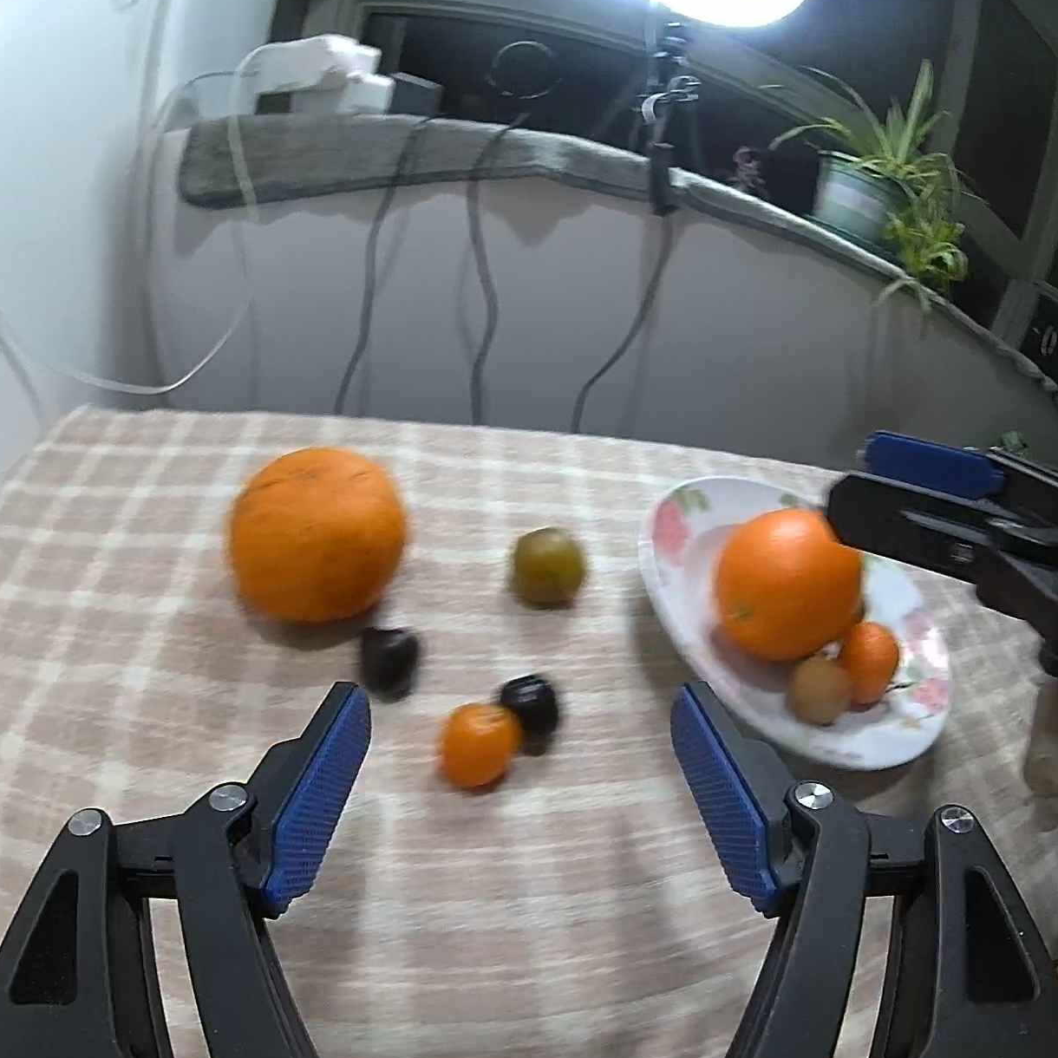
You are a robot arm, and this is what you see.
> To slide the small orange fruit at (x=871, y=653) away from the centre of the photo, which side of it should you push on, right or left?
Left.
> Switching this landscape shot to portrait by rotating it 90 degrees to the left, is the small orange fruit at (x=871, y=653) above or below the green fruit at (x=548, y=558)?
Above.
